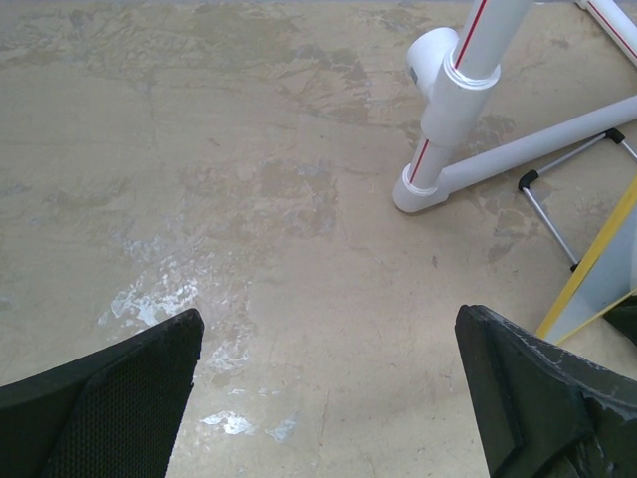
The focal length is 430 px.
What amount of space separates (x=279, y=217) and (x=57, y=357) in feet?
0.672

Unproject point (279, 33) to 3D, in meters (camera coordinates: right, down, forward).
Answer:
(-0.042, -0.228, 0.480)

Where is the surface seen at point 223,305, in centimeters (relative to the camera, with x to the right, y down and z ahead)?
(-7.8, 5.5, 36.6)

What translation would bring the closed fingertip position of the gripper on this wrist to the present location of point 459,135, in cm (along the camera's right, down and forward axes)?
(8.7, -9.4, 12.7)

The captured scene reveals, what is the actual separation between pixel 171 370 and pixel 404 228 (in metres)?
0.311

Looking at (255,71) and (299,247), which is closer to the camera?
(299,247)

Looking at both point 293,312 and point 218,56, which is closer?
point 293,312

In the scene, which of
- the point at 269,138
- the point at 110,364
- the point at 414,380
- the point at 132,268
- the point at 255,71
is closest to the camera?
the point at 110,364

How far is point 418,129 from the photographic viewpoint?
44.1 centimetres

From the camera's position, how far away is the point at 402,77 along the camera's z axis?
466 millimetres

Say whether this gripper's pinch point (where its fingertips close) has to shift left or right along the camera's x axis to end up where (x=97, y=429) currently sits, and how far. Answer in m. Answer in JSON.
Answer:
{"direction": "left", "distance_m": 0.048}

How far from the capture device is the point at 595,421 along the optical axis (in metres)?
0.062

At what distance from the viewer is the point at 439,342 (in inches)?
14.18

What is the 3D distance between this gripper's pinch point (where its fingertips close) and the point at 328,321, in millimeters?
220

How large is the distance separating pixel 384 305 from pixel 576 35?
0.434m

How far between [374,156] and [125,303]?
0.851ft

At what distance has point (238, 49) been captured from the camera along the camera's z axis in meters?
0.468

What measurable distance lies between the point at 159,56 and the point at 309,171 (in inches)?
8.01

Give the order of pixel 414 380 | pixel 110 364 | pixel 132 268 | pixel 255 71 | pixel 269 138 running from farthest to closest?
pixel 255 71 → pixel 269 138 → pixel 132 268 → pixel 414 380 → pixel 110 364

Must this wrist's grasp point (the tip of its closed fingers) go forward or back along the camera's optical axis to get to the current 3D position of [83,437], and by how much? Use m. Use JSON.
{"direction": "back", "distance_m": 0.068}

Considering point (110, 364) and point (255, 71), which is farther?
point (255, 71)

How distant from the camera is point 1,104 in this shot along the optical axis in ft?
1.405

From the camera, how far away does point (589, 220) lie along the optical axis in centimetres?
41.0

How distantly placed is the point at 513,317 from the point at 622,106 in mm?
278

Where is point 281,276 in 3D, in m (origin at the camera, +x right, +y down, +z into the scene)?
(-0.031, 0.033, 0.377)

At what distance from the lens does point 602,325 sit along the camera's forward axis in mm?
370

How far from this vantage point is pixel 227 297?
0.368 meters
